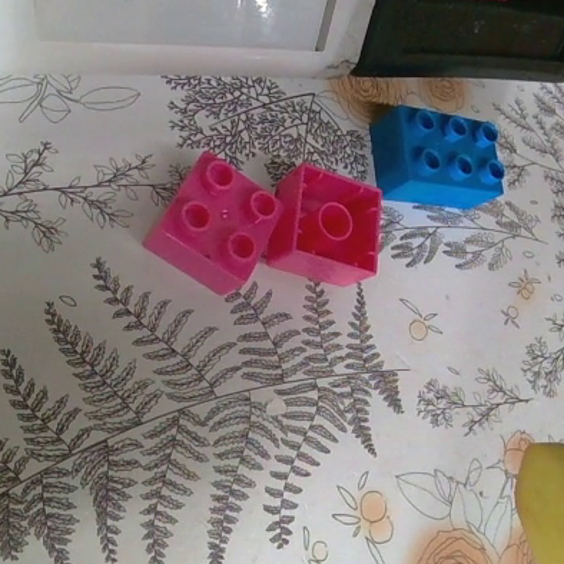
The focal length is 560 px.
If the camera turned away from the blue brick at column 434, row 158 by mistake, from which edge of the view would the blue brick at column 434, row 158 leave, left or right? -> Right.
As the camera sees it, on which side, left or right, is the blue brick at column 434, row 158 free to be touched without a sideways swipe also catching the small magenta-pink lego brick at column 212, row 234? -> Right.
